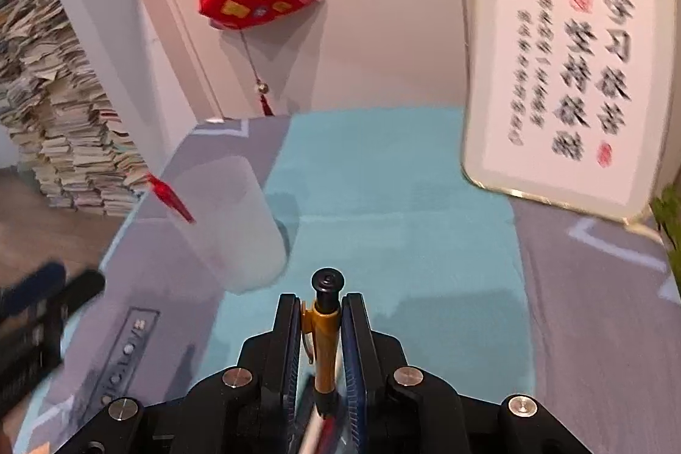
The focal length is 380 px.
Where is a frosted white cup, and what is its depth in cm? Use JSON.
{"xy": [232, 235], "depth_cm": 26.8}
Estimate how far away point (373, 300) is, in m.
0.284
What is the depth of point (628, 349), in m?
0.192
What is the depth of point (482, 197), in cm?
32.8
